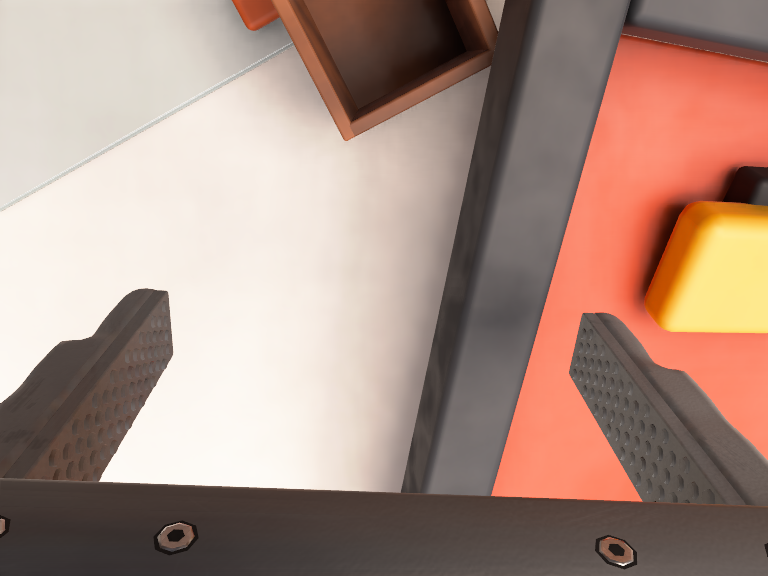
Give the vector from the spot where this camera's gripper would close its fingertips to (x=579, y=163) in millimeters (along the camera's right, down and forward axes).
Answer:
(60, -50, 13)

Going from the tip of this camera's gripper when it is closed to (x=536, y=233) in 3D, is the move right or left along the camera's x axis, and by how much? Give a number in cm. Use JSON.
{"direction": "right", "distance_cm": 4.9}

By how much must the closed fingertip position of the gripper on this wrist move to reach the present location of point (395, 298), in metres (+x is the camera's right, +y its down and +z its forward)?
(0.008, -0.007, 0.139)

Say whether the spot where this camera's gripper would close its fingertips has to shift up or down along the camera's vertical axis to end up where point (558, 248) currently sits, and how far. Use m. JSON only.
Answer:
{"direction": "up", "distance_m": 0.025}

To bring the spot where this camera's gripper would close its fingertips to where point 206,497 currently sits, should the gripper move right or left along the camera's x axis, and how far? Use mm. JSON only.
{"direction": "left", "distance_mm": 20}

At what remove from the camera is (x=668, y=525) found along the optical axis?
73mm

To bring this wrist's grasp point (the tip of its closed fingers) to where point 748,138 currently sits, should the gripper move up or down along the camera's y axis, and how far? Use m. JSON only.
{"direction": "up", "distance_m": 0.070}

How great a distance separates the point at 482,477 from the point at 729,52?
0.17 meters

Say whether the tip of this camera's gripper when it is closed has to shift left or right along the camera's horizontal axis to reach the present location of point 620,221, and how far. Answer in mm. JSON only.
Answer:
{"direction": "right", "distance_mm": 96}

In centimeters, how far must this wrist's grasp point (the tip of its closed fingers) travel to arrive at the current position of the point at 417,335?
14.8

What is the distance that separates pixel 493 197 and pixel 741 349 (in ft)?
0.54

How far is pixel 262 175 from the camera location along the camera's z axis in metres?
0.28

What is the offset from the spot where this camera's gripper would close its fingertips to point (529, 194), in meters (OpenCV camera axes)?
(0.046, -0.040, 0.014)

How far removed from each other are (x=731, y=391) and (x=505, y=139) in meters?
0.19

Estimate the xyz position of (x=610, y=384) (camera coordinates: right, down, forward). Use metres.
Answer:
(0.054, 0.023, 0.140)

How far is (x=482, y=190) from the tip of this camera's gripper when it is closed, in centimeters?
5.8

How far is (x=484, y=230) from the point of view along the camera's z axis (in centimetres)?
18.2

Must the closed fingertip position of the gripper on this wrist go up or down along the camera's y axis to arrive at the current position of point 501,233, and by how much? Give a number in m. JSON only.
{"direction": "up", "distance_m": 0.029}

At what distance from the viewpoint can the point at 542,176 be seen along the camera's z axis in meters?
0.18

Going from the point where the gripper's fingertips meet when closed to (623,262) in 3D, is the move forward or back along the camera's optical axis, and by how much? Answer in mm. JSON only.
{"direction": "forward", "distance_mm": 79}
